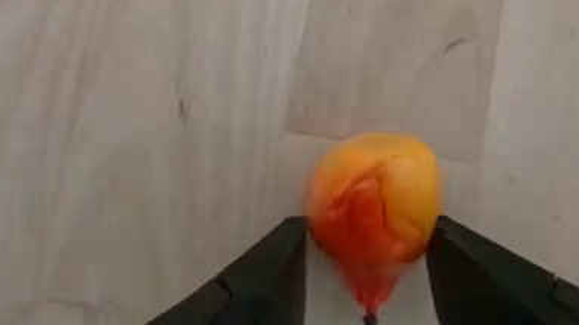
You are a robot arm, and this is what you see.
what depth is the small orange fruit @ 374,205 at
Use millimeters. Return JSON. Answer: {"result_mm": 91}
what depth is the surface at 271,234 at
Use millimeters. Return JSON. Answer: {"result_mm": 94}
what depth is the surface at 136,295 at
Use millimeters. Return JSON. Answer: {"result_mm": 108}
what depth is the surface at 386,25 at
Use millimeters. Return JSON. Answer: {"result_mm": 113}
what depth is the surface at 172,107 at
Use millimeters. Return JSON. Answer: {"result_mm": 109}
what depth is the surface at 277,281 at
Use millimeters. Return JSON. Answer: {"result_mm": 73}
